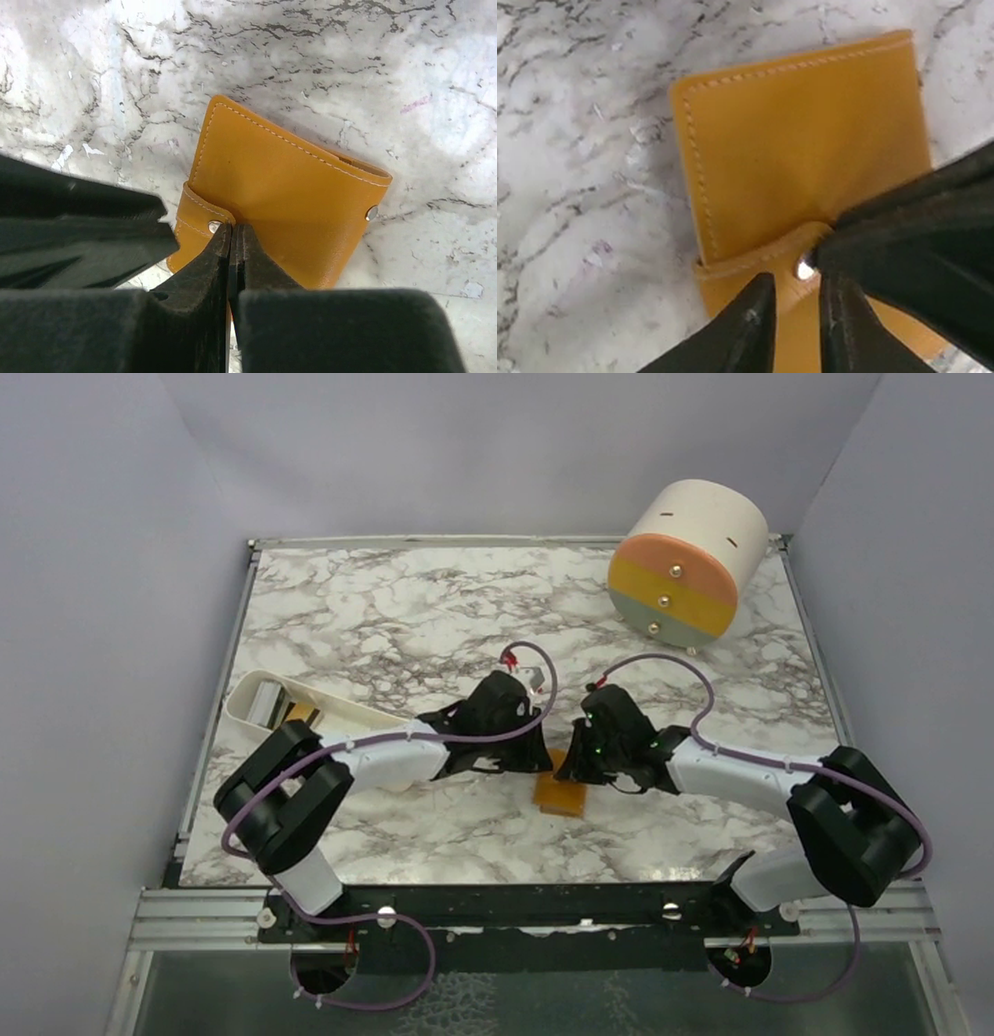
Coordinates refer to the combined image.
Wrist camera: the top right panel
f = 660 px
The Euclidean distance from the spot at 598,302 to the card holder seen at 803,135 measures 3 inches.
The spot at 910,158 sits 7 inches from the camera.
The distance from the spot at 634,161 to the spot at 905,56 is 3 inches.
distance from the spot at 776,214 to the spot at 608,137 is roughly 2 inches
